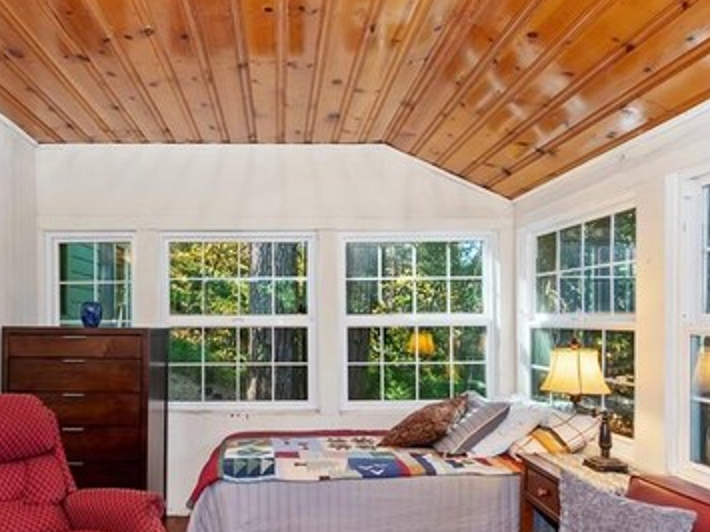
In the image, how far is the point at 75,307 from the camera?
376cm

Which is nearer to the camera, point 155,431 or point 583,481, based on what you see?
point 583,481

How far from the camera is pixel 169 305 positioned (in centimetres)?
379

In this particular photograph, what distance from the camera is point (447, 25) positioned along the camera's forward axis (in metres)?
2.27

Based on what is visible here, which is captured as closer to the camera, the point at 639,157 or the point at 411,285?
the point at 639,157

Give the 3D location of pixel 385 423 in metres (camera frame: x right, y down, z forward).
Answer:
(0.19, 1.07, 3.87)

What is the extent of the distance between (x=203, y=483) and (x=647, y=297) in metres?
2.18

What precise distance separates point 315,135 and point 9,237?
194cm

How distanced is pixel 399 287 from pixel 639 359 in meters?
1.64

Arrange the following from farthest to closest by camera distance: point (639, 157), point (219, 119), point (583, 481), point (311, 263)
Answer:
point (311, 263), point (219, 119), point (639, 157), point (583, 481)

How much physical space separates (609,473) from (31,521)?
230cm

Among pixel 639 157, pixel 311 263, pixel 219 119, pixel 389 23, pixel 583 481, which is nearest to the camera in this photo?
pixel 583 481

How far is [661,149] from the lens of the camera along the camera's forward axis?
8.63 ft

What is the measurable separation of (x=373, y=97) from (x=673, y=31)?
1.40 metres

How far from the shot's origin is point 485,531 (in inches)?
108

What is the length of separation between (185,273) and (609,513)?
114 inches

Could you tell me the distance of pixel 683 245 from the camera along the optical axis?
2.50 metres

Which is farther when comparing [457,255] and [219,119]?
[457,255]

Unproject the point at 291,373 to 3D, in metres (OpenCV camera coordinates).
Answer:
(-0.45, 0.74, 3.89)

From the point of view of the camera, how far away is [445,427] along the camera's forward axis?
322 cm

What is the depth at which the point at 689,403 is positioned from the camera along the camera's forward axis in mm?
2428

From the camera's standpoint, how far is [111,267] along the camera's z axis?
3784 mm

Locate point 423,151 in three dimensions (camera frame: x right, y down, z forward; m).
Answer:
(0.40, -0.70, 3.80)
